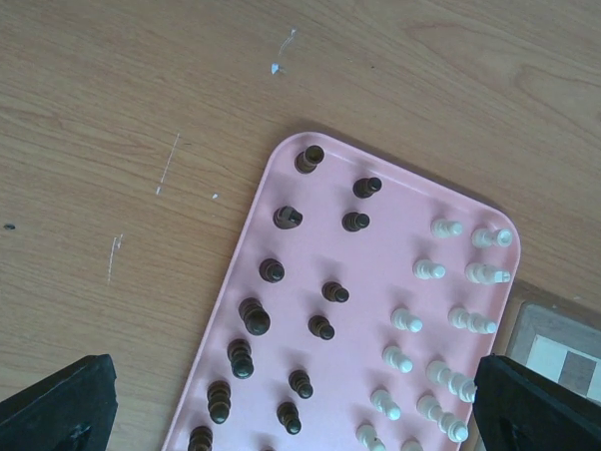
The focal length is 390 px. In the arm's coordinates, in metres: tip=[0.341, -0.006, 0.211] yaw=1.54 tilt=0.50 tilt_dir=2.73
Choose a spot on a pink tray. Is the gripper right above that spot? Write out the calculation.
Pink tray: at (370, 261)
Spot straight below the gripper: (242, 293)
Gap right in the image ≈ 0.100 m
Gap up in the image ≈ 0.024 m
Image right, in the arm's axes = (cos(yaw), sin(yaw)) = (cos(1.54), sin(1.54)) = (0.031, 1.000)
Image up, in the arm's axes = (-sin(yaw), cos(yaw)) = (-1.000, 0.031)
Move = gap right × image right + gap up × image up = 0.100 × (0.031, 1.000) + 0.024 × (-1.000, 0.031) = (-0.021, 0.101) m
New position = tip + move = (0.341, -0.006) + (-0.021, 0.101) = (0.320, 0.095) m
Length of the move = √((-0.021)² + 0.101²) = 0.103 m
Lined up (within 0.02 m)? 0.103 ≥ 0.02, so no
